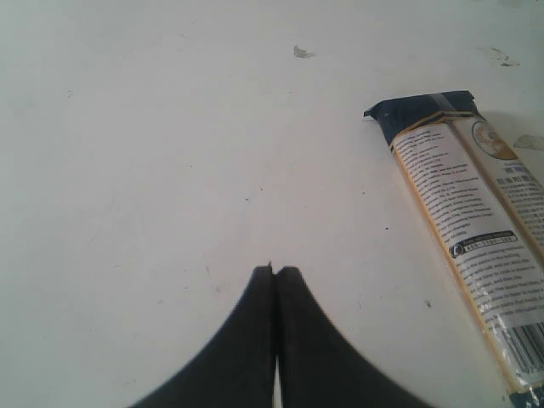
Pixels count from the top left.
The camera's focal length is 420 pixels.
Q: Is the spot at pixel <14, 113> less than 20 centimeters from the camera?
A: No
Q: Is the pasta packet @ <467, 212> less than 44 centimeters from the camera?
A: Yes
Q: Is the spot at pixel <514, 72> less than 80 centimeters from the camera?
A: Yes
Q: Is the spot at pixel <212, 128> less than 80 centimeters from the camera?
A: Yes
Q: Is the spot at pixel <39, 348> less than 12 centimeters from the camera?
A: No
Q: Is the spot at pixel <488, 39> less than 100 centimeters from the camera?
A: Yes
